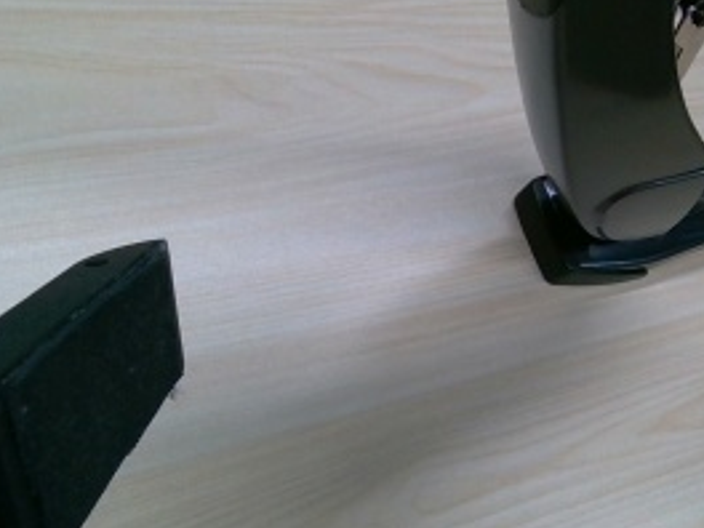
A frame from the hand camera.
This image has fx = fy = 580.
Q1. Give me the direct distance from the spot at (x=604, y=228) to the spot at (x=150, y=321).
(A) 0.329 meters (B) 0.157 meters (C) 0.075 meters (D) 0.036 meters
A1. (B) 0.157 meters

Q2. What depth would a depth sensor at the camera report for the spot at (x=662, y=342)?
(A) 0.398 meters (B) 0.236 meters
A2. (B) 0.236 meters

Q3. What is the depth value of the spot at (x=497, y=337)?
(A) 0.221 meters (B) 0.420 meters
A3. (A) 0.221 meters

Q4. From this vantage point, how far off is the spot at (x=604, y=228)?
(A) 0.116 meters (B) 0.320 meters (C) 0.192 meters
A4. (C) 0.192 meters

Q5. I wonder if the spot at (x=388, y=502) is further away from the camera than the spot at (x=150, y=321).
(A) Yes (B) No
A5. (A) Yes

Q6. Give an estimate of the distance between the spot at (x=497, y=337) and the spot at (x=388, y=502).
(A) 0.074 meters (B) 0.041 meters (C) 0.135 meters (D) 0.246 meters
A6. (A) 0.074 meters

